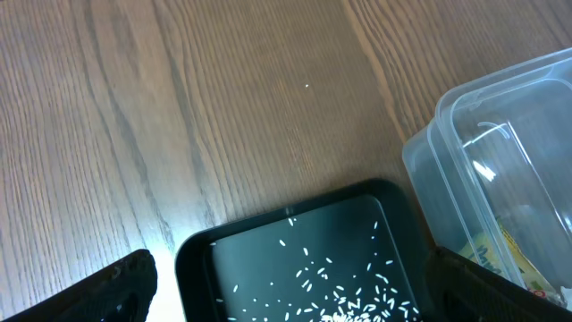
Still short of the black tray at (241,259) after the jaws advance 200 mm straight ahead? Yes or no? No
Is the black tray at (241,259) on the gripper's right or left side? Left
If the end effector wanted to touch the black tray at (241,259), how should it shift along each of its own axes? 41 mm left, 118 mm down, 122 mm forward
